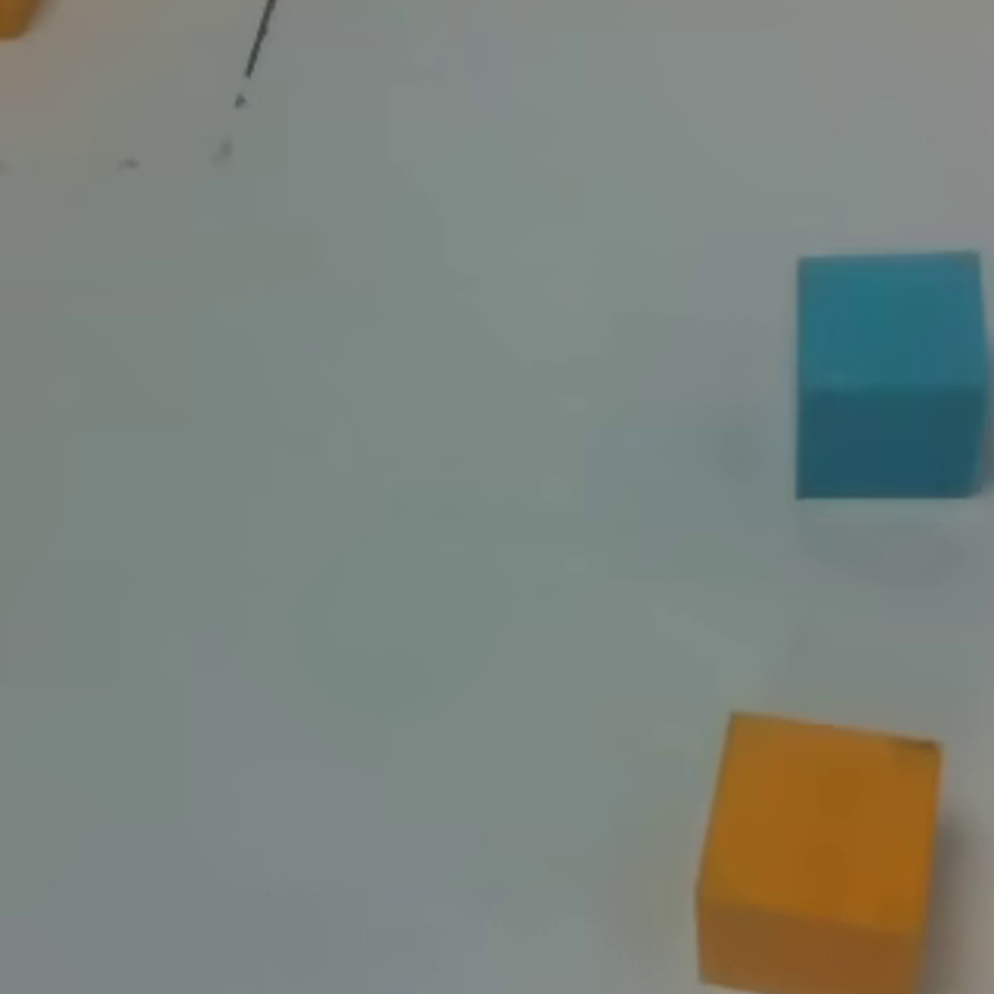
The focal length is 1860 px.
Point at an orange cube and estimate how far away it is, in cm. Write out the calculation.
Location: (822, 862)
Edges: (703, 844), (931, 885)
Size in the image = sqrt((931 - 703)**2 + (885 - 844)**2) = 232 px
Actual size ~ 4.1 cm
Depth = focal length * actual size / size in the image = 1860 * 4.1 / 232 = 32.9 cm
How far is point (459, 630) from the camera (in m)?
0.436
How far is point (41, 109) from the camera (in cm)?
58.2
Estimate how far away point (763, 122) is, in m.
0.528
